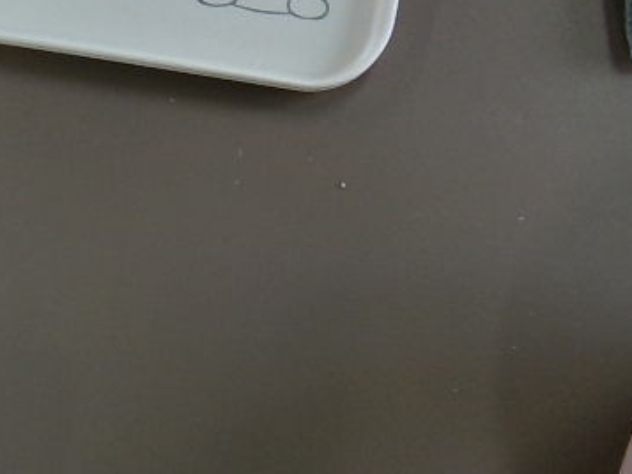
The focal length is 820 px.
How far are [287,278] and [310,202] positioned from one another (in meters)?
0.034

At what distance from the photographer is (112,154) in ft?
1.176

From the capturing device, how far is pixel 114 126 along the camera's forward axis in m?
0.361

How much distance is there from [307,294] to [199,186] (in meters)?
0.067

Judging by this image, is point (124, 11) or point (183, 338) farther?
point (124, 11)

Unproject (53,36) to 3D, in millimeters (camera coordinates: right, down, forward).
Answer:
(-119, -91, 367)

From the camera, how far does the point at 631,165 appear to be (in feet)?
1.162

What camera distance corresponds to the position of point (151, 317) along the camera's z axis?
344 millimetres

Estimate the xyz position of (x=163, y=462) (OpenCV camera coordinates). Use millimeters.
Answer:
(-63, 94, 332)

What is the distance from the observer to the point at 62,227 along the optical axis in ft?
1.156

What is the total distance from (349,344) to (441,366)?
0.038m

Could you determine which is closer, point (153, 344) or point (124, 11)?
point (153, 344)

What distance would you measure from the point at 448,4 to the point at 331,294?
5.41 inches

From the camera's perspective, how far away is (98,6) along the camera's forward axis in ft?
1.214

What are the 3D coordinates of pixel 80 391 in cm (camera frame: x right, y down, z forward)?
(-10.0, 6.6, 33.8)

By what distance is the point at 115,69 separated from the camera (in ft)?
1.202

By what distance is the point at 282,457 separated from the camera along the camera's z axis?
332mm

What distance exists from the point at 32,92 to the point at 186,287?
0.115m

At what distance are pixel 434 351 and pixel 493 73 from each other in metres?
0.122

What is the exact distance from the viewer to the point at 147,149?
1.177 ft
